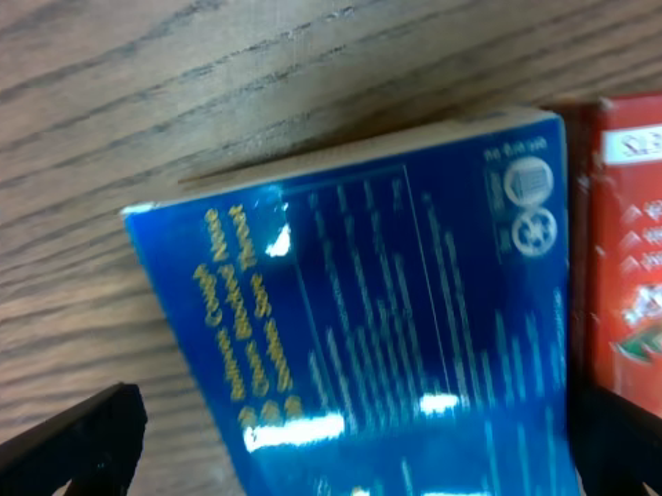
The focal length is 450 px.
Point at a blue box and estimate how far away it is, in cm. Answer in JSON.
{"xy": [359, 274], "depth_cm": 8.1}
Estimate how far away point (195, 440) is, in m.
0.137
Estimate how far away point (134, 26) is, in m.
0.099
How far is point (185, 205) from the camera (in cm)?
7.7
